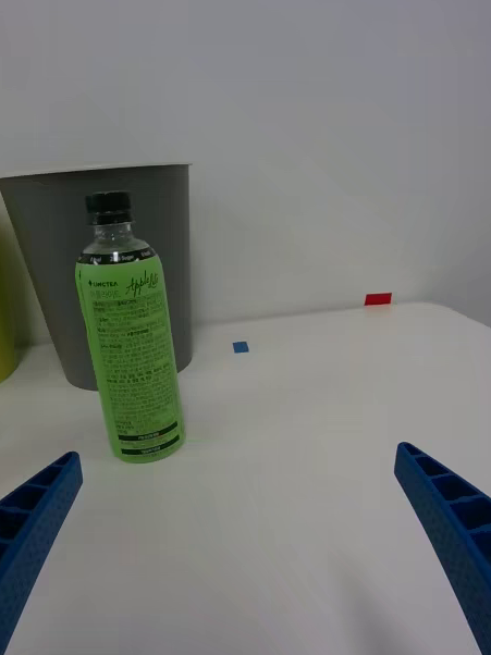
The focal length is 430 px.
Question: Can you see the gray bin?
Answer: Yes.

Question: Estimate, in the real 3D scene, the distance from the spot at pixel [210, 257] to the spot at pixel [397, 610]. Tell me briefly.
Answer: I get 0.488 metres.

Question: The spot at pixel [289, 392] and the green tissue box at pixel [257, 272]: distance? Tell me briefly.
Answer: I'd need a view that shows the green tissue box, and this one doesn't.

